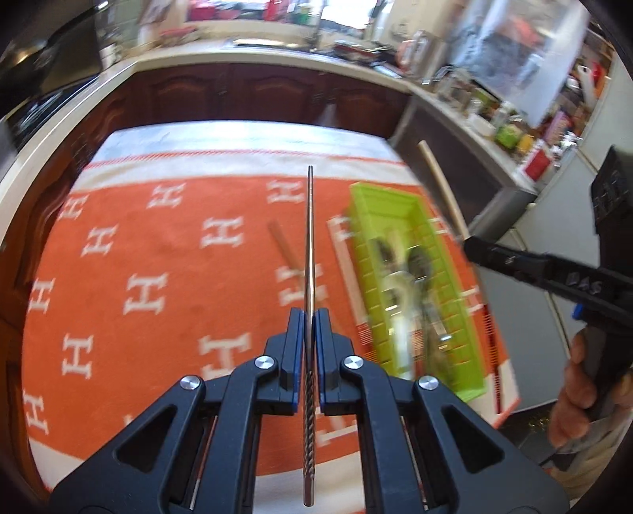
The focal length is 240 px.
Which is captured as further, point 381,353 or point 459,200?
point 459,200

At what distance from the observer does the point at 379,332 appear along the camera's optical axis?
0.754ft

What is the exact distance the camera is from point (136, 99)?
57.5 cm

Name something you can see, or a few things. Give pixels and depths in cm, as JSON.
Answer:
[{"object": "brown chopstick", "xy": [283, 244], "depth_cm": 29.4}, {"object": "counter island", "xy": [237, 135], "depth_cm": 42.7}, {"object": "metal chopstick", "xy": [309, 237], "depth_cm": 15.3}, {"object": "orange cloth", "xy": [158, 257], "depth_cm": 24.1}, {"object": "cluttered countertop", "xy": [474, 115], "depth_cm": 65.4}]

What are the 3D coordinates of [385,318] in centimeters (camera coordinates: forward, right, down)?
(22.0, 7.1, 6.7)

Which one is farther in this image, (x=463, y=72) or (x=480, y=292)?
(x=463, y=72)

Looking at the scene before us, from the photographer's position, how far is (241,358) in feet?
0.671

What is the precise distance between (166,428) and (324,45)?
4.867 ft

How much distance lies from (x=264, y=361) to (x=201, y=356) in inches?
6.22

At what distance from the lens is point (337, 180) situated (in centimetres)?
40.3

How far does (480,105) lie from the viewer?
2.309 feet

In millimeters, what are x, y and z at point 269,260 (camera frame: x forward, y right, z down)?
(277, -48, 14)

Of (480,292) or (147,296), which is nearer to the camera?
(147,296)

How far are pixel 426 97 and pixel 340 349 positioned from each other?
1059 mm

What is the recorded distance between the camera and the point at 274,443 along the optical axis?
163 mm

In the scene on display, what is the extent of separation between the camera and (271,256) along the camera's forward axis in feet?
0.922

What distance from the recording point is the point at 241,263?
0.265 meters

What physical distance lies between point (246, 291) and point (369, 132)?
1.019 meters
